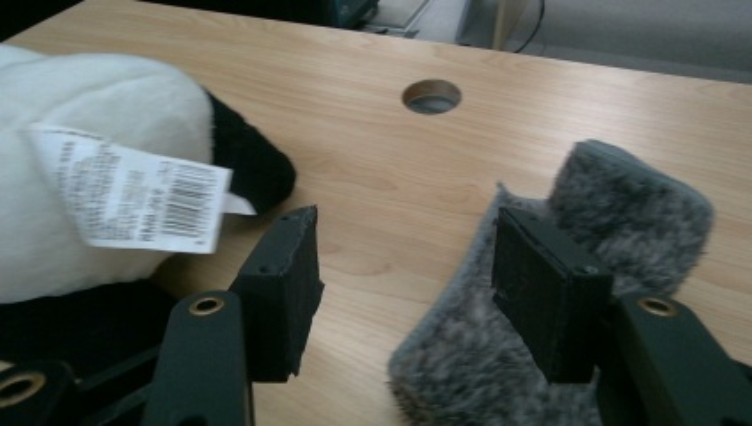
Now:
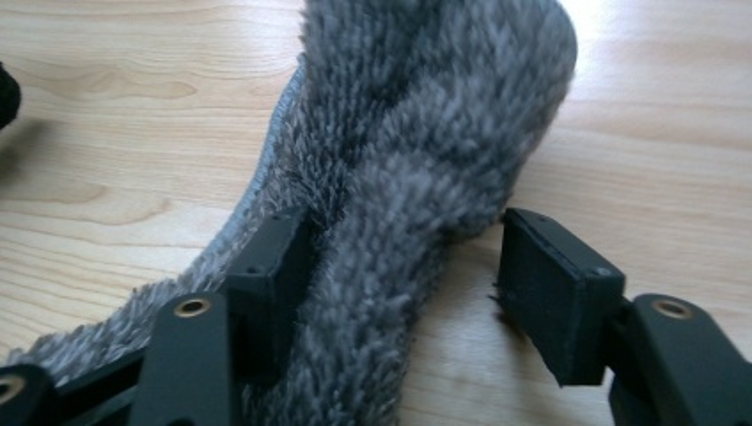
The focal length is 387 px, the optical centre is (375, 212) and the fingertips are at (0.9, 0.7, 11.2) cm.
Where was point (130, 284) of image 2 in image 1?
[371, 318]
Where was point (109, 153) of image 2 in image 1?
[337, 221]
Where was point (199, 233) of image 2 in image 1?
[415, 291]
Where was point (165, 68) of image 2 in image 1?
[370, 165]
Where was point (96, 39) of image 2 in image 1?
[312, 131]
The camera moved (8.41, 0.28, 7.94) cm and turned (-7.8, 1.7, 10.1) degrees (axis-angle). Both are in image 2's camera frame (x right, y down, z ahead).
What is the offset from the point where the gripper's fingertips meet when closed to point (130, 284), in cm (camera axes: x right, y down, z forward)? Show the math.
Same point in image 1: (371, 318)
Lens distortion: small
Without the rotation = (371, 318) rotated by (7.8, -1.7, -10.1) degrees = (373, 263)
Shift in x = 373 - 130 = 243 px
Pixels from centre = 373 - 375 = -2 px
Depth = (focal length * move right - pixels from centre * move ahead) / shift = (387 * 8.41 - (-2) * 7.94) / 243 = (3254.67 - (-15.88)) / 243 = 3270.55 / 243 = 13.5 cm
Right of the camera = (x - centre x) * depth / focal length = (130 - 375) * 13.5 / 387 = -8.5 cm
Down from the camera = (y - centre y) * depth / focal length = (284 - 212) * 13.5 / 387 = 2.5 cm
From the fingertips = (right, down, depth) - fingertips = (-8.5, 2.5, 13.5) - (0.9, 0.7, 11.2) = (-9.4, 1.8, 2.3) cm
Would the fingertips close on that exact spot? no
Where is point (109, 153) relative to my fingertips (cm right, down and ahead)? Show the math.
Same point in image 1: (337, 221)
Lens distortion: small
Without the rotation = (337, 221) rotated by (7.8, -1.7, -10.1) degrees = (323, 176)
Shift in x = 323 - 109 = 214 px
Pixels from centre = 323 - 375 = -52 px
Depth = (focal length * move right - pixels from centre * move ahead) / shift = (387 * 8.41 - (-52) * 7.94) / 214 = (3254.67 - (-412.88)) / 214 = 3667.55 / 214 = 17.1 cm
Right of the camera = (x - centre x) * depth / focal length = (109 - 375) * 17.1 / 387 = -11.8 cm
Down from the camera = (y - centre y) * depth / focal length = (153 - 212) * 17.1 / 387 = -2.6 cm
From the fingertips = (right, down, depth) - fingertips = (-11.8, -2.6, 17.1) - (0.9, 0.7, 11.2) = (-12.7, -3.3, 5.9) cm
Would the fingertips close on that exact spot? no
